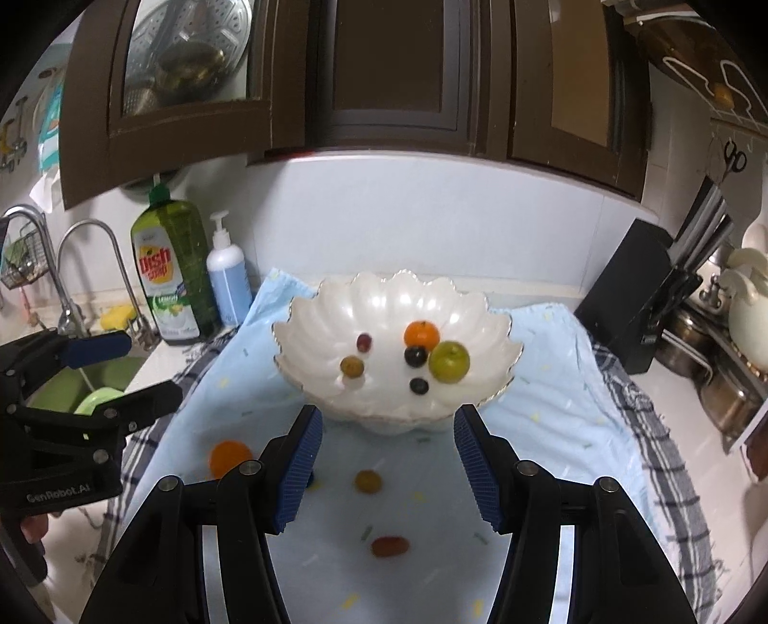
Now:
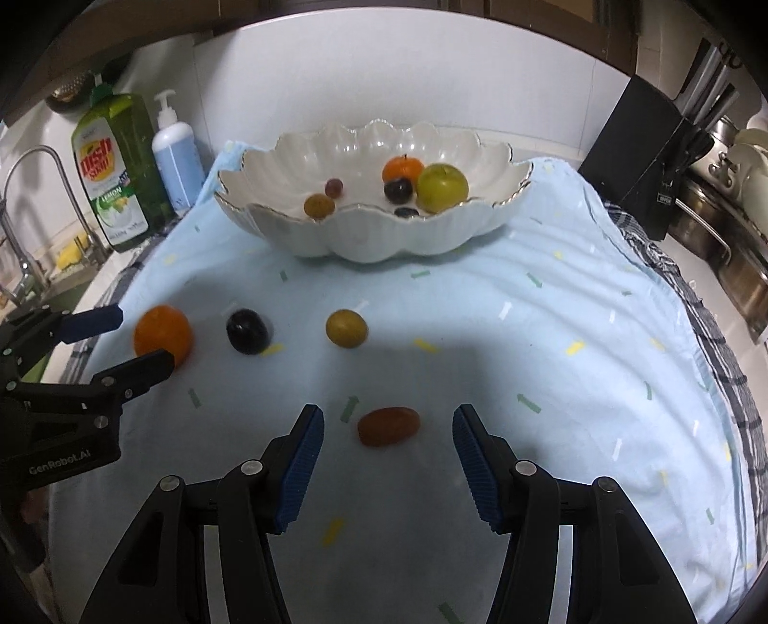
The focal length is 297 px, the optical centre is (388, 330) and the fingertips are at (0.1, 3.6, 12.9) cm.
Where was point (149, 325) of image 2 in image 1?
[223, 456]
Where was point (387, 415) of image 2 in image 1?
[391, 540]
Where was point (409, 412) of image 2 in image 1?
[405, 540]
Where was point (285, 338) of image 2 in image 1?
[322, 480]
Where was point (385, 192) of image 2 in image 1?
[405, 356]
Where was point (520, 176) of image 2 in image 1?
[511, 358]
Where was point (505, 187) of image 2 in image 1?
[499, 364]
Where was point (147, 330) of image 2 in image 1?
[222, 459]
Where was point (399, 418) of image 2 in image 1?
[399, 542]
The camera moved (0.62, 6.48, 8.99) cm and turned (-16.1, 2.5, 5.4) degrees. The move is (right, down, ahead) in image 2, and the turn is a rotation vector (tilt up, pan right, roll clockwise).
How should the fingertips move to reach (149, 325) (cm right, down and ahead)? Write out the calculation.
Match in image 1: (223, 456)
Lens distortion: too large to triangulate
Depth ≈ 14.4 cm
Right of the camera ≈ -15.3 cm
Down from the camera ≈ -0.3 cm
Offset = (right, down, depth) − fingertips = (-15.3, -0.3, 14.4) − (0.1, 3.6, 12.9) = (-15.4, -3.9, 1.5) cm
Between the fingers? no
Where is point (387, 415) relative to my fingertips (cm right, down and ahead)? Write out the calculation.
Match in image 1: (391, 540)
Lens distortion: too large to triangulate
Depth ≈ 13.3 cm
Right of the camera = (x − centre x) × depth / focal length = (387 − 388) × 13.3 / 297 = 0.0 cm
Down from the camera = (y − centre y) × depth / focal length = (415 − 330) × 13.3 / 297 = 3.8 cm
Offset = (right, down, depth) − fingertips = (0.0, 3.8, 13.3) − (0.1, 3.6, 12.9) = (-0.1, 0.2, 0.4) cm
Between the fingers? yes
